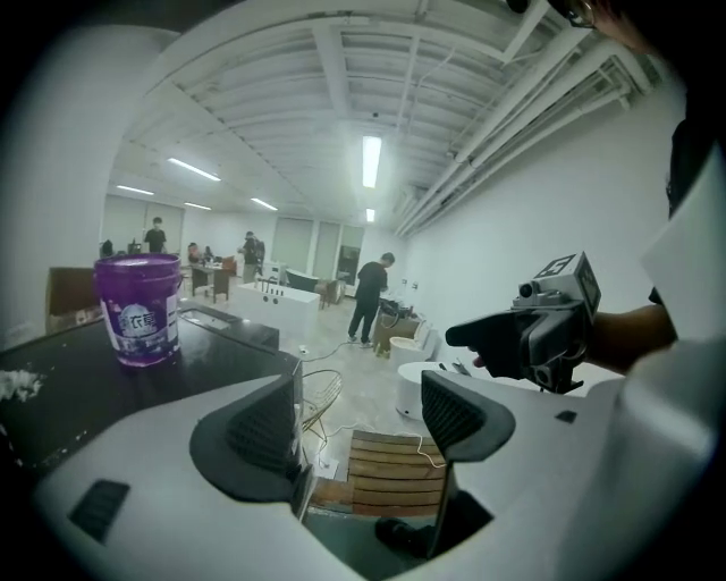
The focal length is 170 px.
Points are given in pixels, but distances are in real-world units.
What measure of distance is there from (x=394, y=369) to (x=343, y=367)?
0.690 meters

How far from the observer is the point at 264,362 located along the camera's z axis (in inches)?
11.35

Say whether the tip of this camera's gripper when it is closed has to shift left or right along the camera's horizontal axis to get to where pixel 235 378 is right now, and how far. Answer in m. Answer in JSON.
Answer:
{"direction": "left", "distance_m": 0.207}

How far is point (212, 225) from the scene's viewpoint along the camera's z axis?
12.982ft

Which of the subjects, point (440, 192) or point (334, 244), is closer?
point (440, 192)

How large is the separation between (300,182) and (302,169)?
0.595 meters

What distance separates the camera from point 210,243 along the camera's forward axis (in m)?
4.003

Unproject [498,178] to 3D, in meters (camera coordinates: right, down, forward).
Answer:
(1.396, -1.139, 1.232)

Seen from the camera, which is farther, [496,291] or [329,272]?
[329,272]

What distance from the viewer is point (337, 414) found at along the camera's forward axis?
4.293ft

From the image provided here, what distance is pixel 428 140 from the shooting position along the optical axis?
1.411 metres

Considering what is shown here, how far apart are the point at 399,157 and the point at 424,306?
7.730ft

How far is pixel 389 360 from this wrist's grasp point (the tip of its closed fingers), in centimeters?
239.5

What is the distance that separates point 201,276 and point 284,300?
230.5 centimetres

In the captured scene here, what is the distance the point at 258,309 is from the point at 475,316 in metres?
3.136

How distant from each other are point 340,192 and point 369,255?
5.624 feet

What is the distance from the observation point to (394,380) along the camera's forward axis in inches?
76.43

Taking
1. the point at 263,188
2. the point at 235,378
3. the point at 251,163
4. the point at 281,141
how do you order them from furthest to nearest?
the point at 263,188, the point at 251,163, the point at 281,141, the point at 235,378

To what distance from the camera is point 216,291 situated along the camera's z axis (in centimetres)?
300.2

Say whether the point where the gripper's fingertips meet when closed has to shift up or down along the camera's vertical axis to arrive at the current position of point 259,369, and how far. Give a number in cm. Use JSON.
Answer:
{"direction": "down", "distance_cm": 8.3}

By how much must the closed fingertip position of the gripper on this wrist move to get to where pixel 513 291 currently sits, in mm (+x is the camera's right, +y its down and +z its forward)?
(1197, -68, 957)

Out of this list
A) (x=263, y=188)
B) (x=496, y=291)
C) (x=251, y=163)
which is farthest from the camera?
(x=263, y=188)

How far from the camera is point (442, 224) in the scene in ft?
8.597

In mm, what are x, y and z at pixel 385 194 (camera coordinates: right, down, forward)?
(535, -1962, 3118)

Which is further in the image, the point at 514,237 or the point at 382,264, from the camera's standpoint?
the point at 382,264

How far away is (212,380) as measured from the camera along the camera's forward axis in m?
0.203

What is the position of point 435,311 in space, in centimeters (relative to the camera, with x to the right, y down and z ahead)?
(116.7, 28.3, 246.7)
